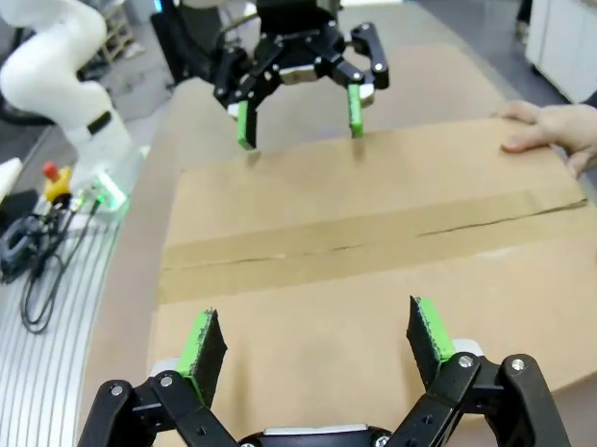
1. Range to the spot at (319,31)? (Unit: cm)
27.5 centimeters.
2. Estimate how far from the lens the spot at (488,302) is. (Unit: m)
0.185 meters.
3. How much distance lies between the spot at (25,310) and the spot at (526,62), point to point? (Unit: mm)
3115 millimeters.
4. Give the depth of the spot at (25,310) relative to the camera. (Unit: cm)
53.5 centimeters.
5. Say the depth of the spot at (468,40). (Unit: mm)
2367 millimeters.
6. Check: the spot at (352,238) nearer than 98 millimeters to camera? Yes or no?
No.
